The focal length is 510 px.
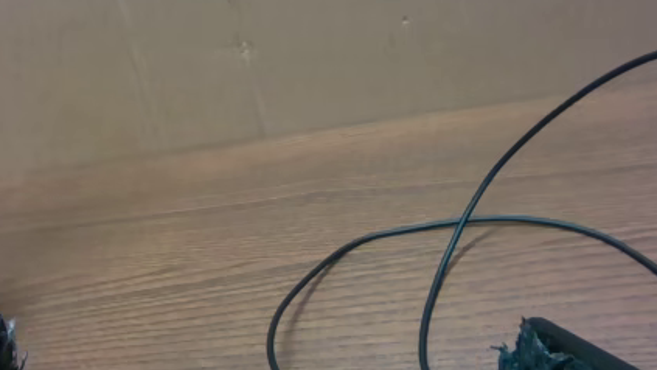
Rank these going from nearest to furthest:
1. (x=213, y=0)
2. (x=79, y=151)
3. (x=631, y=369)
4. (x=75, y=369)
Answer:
(x=631, y=369), (x=75, y=369), (x=213, y=0), (x=79, y=151)

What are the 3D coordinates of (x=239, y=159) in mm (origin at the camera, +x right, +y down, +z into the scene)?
(-109, -32, 610)

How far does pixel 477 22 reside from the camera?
0.566m

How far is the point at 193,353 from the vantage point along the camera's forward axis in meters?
0.350

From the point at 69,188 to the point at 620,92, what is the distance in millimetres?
666

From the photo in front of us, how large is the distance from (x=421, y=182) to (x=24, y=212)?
19.17 inches

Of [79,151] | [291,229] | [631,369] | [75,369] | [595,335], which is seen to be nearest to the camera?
[631,369]

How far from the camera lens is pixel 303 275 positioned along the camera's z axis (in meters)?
0.402

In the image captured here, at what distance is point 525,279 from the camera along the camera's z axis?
0.360 meters

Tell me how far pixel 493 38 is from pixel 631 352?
373mm

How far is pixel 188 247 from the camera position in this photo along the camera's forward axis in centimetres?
46.5

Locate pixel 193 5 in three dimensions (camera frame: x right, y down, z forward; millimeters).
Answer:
(-162, -215, 578)

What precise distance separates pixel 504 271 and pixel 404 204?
0.379 ft

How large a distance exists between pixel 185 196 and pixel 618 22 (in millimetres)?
500

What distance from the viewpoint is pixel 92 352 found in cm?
36.8

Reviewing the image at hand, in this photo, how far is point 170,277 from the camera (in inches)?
16.89

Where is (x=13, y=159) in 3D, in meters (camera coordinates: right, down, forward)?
(-0.472, -0.037, 0.703)

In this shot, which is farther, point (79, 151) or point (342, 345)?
point (79, 151)

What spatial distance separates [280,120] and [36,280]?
0.334 m

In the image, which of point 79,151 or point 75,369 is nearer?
point 75,369

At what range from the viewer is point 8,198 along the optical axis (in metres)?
0.644

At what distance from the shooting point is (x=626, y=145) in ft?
1.574

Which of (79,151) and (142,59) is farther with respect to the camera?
(79,151)
